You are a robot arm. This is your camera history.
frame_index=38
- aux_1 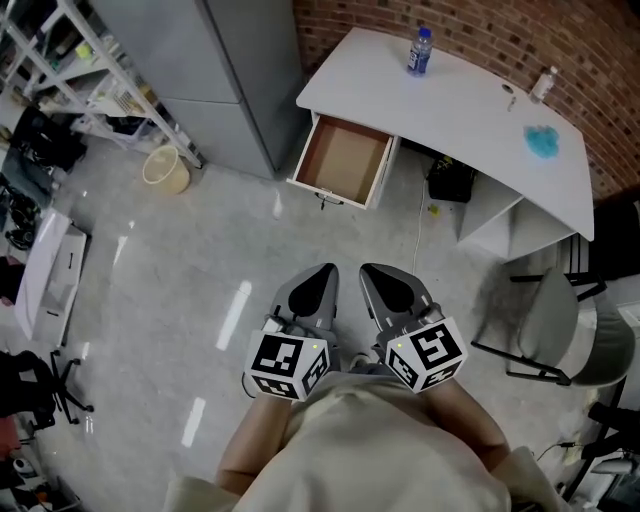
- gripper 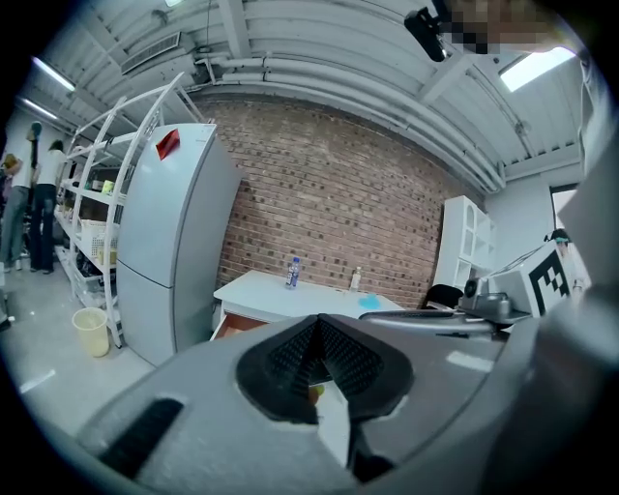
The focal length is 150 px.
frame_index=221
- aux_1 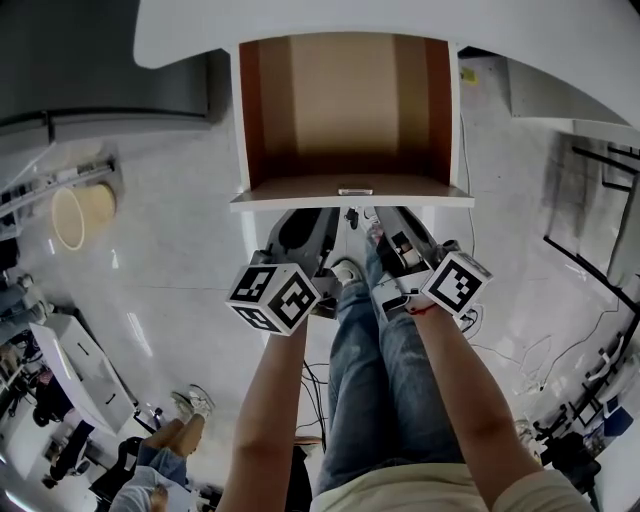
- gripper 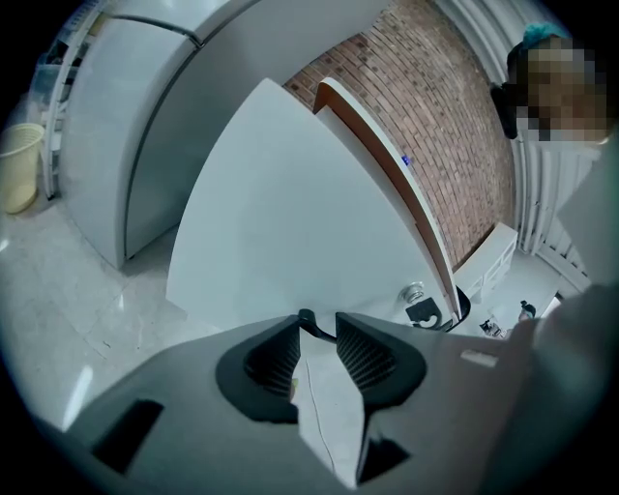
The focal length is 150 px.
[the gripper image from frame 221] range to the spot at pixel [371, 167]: 0.247 meters
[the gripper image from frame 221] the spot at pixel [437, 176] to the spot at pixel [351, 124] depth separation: 0.568 meters
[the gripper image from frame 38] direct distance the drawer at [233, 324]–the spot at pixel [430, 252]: 1.878 meters
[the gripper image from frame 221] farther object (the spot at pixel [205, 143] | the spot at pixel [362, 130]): the spot at pixel [205, 143]
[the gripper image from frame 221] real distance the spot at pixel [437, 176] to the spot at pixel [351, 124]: 1.002 meters
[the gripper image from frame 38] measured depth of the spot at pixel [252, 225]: 1.137 meters
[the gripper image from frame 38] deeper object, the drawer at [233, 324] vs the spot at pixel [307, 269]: the spot at pixel [307, 269]
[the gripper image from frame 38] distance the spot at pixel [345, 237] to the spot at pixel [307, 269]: 0.425 meters
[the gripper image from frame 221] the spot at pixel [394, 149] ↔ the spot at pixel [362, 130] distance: 0.058 meters
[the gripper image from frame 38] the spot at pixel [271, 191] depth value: 1.152 meters
